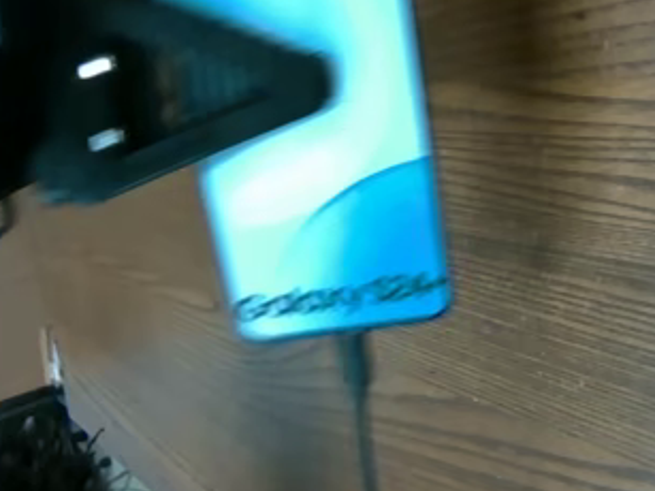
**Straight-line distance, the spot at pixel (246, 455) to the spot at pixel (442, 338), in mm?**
276

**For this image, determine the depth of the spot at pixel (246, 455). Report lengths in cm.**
57.8

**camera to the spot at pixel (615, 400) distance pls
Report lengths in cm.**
28.6

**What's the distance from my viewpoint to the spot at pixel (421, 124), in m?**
0.209

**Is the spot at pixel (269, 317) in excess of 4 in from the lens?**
yes

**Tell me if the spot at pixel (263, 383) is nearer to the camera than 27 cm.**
no

